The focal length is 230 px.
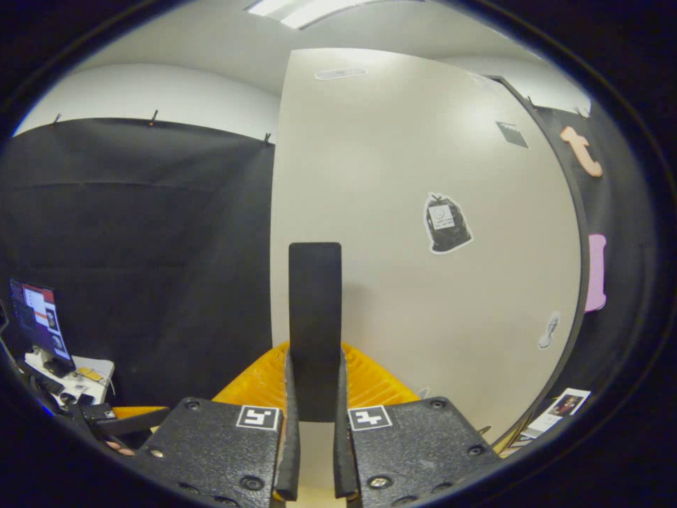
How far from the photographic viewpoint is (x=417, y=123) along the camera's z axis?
19.9 centimetres

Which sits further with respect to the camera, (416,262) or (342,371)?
(416,262)

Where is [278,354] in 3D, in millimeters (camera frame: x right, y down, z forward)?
(-34, 68, 118)

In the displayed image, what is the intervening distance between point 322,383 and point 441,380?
0.142m

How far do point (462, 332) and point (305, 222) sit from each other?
214mm

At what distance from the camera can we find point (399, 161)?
0.209m

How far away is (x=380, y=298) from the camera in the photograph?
21.3cm

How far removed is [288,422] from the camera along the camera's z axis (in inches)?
2.31

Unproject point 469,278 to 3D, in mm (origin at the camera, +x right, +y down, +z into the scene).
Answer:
(116, 23, 175)

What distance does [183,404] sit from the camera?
0.051 m

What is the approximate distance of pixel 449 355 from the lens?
6.94 inches

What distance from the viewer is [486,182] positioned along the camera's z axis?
0.165 metres

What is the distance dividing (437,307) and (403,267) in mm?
53

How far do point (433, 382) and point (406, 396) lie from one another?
145 mm

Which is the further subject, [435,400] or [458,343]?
[458,343]

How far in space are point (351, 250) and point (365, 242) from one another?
0.70 inches

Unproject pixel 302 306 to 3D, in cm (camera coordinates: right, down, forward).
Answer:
(-2.0, 3.3, 11.9)

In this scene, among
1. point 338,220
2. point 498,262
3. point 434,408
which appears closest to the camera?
point 434,408

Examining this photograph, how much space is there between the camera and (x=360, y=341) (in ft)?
0.719

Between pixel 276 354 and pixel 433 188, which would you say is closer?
pixel 276 354

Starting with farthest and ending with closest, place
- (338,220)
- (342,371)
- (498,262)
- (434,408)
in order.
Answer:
(338,220)
(498,262)
(342,371)
(434,408)

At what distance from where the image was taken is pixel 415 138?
0.201 metres

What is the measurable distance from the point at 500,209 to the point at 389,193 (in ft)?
0.363
